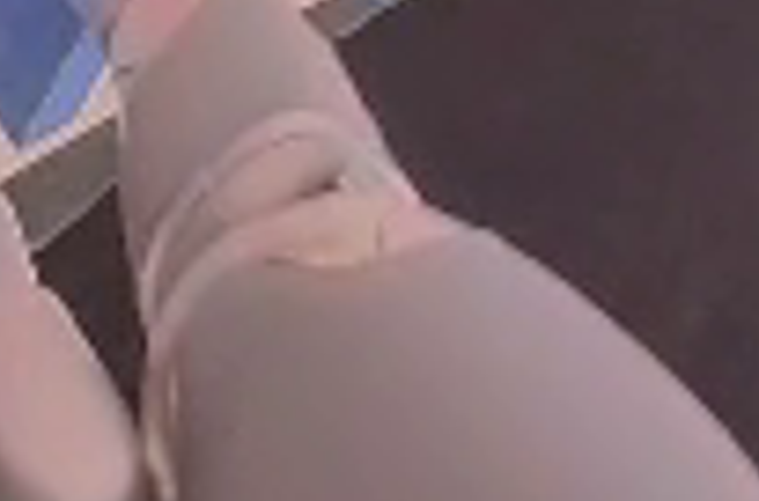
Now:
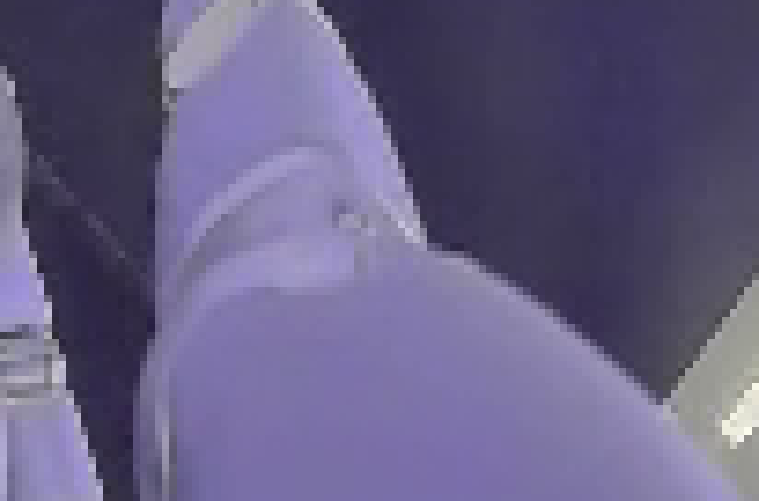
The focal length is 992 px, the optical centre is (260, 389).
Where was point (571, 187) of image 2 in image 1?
out of view
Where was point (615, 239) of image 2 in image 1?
out of view
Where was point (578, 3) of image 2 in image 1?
out of view
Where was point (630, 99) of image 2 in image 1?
out of view
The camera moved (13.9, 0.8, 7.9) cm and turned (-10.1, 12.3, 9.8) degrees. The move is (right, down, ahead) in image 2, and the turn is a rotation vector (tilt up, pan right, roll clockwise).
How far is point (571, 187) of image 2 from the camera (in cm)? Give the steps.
Same point in image 1: out of view, so can't triangulate
Depth ≈ 125.3 cm
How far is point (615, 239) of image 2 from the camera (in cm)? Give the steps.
Same point in image 1: out of view, so can't triangulate
Depth ≈ 128.7 cm
